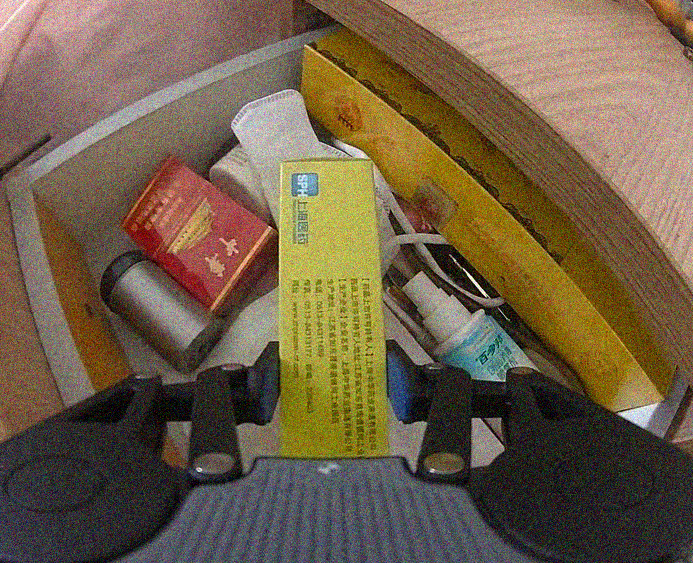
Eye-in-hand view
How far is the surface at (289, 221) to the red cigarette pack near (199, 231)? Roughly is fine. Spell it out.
Seventy-two millimetres.
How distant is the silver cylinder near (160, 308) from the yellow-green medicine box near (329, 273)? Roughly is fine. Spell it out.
One hundred millimetres.
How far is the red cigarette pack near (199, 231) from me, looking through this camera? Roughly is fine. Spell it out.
One hundred ninety-seven millimetres.
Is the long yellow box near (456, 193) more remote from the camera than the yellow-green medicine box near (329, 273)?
Yes.
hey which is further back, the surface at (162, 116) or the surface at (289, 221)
The surface at (162, 116).
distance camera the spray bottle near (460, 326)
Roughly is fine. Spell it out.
One hundred ninety-five millimetres.
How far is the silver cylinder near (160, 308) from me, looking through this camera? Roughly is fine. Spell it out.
One hundred eighty-three millimetres.
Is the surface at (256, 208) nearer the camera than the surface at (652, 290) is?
No.
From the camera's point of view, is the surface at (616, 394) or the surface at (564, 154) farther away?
The surface at (616, 394).
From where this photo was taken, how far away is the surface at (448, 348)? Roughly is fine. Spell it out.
One hundred ninety millimetres.
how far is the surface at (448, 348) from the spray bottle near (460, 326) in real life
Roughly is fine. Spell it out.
Fourteen millimetres.
